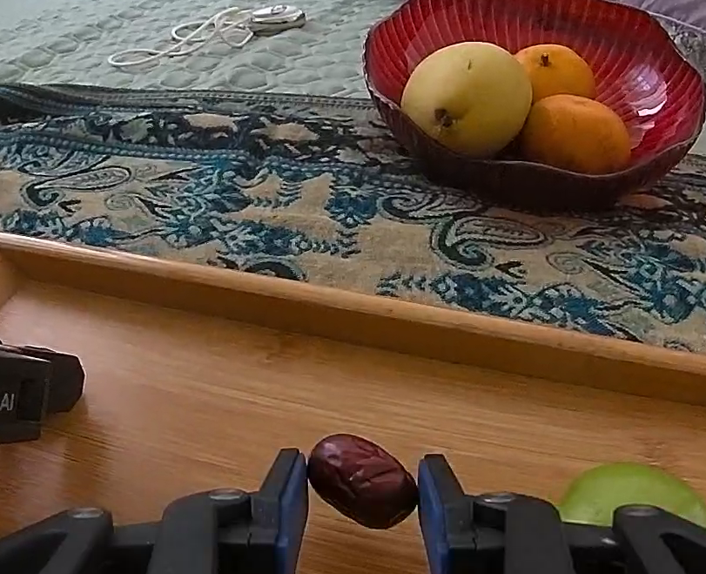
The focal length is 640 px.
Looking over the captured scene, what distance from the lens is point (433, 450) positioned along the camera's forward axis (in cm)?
20.0

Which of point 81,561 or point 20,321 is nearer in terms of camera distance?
point 81,561

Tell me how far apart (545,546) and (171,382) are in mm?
167

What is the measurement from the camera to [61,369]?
18.9cm

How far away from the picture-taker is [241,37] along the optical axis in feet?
2.035

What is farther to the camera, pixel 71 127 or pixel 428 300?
pixel 71 127

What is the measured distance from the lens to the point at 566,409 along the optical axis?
213 millimetres

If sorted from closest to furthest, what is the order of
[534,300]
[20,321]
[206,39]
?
[20,321]
[534,300]
[206,39]

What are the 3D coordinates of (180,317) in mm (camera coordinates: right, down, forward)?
(-67, 12, 247)

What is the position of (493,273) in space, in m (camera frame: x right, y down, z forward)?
(0.063, -0.006, 0.288)

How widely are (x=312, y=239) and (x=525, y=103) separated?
5.74 inches

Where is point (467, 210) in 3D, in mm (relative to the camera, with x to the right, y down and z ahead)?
(58, -39, 329)

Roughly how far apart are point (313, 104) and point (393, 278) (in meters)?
0.210

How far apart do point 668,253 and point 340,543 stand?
0.739 feet

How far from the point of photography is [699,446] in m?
0.199

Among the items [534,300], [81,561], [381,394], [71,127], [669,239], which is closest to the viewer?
[81,561]

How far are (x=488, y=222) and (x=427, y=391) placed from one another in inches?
5.19

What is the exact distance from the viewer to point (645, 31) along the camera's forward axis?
39.5 cm

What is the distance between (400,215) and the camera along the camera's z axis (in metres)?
0.317

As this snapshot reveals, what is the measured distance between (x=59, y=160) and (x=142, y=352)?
8.06 inches

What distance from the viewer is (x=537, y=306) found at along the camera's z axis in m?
0.272

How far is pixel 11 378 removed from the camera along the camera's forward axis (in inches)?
5.17
